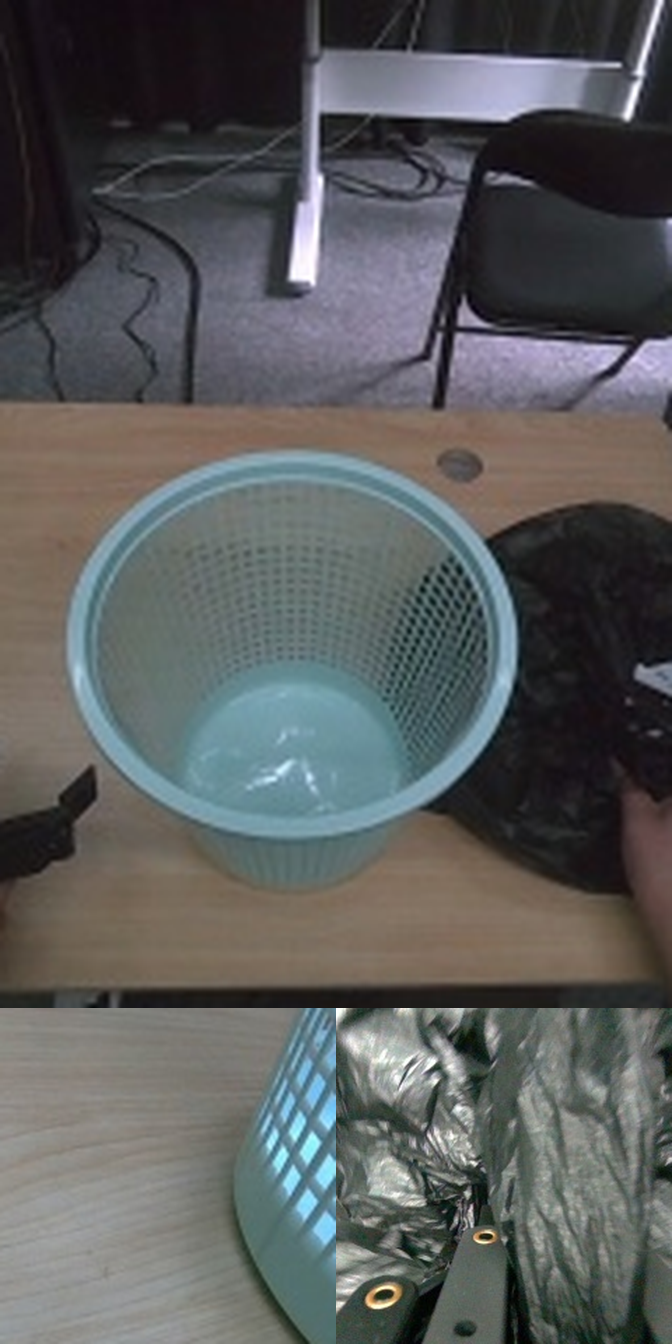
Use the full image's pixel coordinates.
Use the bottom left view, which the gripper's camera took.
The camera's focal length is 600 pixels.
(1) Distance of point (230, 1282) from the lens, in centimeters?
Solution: Depth: 20 centimeters.
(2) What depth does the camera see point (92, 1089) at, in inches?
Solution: Around 10 inches.
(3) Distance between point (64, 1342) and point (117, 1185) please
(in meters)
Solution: ~0.07 meters
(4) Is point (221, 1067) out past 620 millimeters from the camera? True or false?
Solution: false
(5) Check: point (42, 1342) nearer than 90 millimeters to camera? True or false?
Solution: false
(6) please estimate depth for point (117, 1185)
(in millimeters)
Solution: Approximately 214 millimeters.
